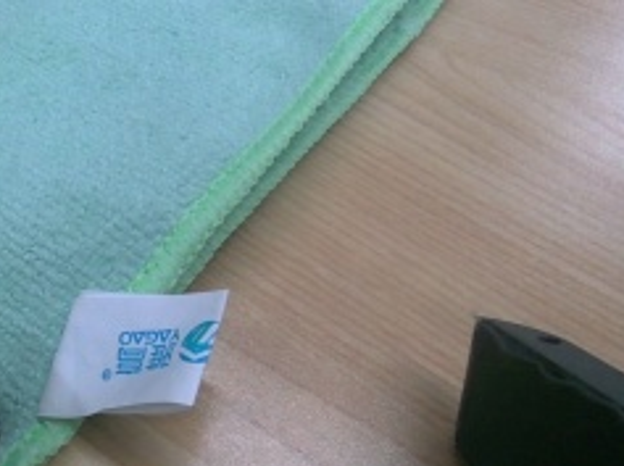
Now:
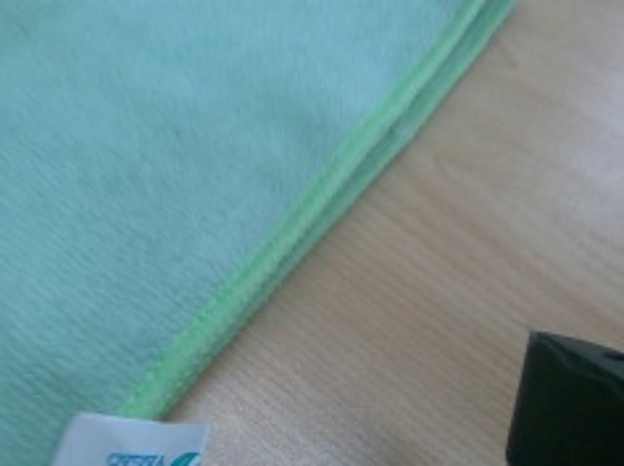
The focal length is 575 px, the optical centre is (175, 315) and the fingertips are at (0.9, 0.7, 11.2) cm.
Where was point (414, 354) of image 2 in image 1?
[440, 236]
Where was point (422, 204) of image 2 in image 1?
[434, 95]
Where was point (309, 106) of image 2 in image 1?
[309, 1]
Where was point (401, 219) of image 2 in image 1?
[414, 109]
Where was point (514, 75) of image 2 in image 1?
out of view
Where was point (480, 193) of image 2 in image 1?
[494, 83]
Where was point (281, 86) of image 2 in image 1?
out of view
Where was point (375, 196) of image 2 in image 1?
[385, 89]
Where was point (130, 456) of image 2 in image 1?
[142, 333]
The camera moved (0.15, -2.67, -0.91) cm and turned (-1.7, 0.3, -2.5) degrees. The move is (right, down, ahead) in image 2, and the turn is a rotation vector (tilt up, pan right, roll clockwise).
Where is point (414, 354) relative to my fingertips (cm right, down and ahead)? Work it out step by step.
Match in image 1: (440, 236)
Lens distortion: small
With the camera's turn undone = (440, 236) rotated by (1.7, -0.3, 2.5) degrees = (441, 230)
Disparity in y = 230 − 354 = -124 px
Pixels from centre = 230 − 315 = -85 px
Depth = (focal length × move down − pixels from centre × move ahead) ÷ disparity = (575 × (-2.67) − (-85) × (-0.91)) ÷ (-124) = (-1535.25 − 77.35) ÷ (-124) = -1612.6 ÷ (-124) = 13.0 cm
Right of the camera = (x − centre x) × depth ÷ focal length = (414 − 175) × 13.0 ÷ 575 = 5.4 cm
Down from the camera = (y − centre y) × depth ÷ focal length = (354 − 315) × 13.0 ÷ 575 = 0.9 cm
From the fingertips = (right, down, depth) − fingertips = (5.4, 0.9, 13.0) − (0.9, 0.7, 11.2) = (4.5, 0.2, 1.8) cm
Between the fingers? no
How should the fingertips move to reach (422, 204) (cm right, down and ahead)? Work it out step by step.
Match in image 1: (434, 95)
Lens distortion: small
With the camera's turn undone = (434, 95) rotated by (1.7, -0.3, 2.5) degrees = (443, 87)
Disparity in y = 87 − 204 = -117 px
Pixels from centre = 87 − 315 = -228 px
Depth = (focal length × move down − pixels from centre × move ahead) ÷ disparity = (575 × (-2.67) − (-228) × (-0.91)) ÷ (-117) = (-1535.25 − 207.48) ÷ (-117) = -1742.73 ÷ (-117) = 14.9 cm
Right of the camera = (x − centre x) × depth ÷ focal length = (422 − 175) × 14.9 ÷ 575 = 6.4 cm
Down from the camera = (y − centre y) × depth ÷ focal length = (204 − 315) × 14.9 ÷ 575 = -2.9 cm
From the fingertips = (right, down, depth) − fingertips = (6.4, -2.9, 14.9) − (0.9, 0.7, 11.2) = (5.5, -3.6, 3.7) cm
Between the fingers? no
